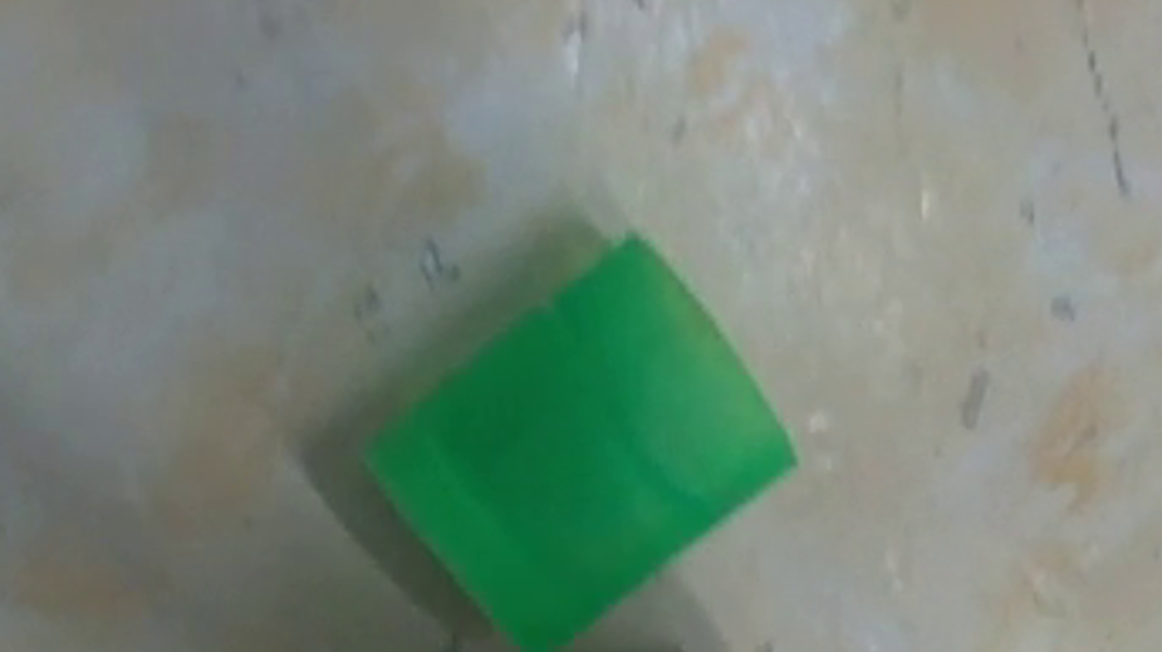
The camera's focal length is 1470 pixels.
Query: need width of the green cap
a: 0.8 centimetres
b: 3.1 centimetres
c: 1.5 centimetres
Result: b
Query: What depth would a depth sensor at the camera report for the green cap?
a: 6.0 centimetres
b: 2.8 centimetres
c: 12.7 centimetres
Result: c
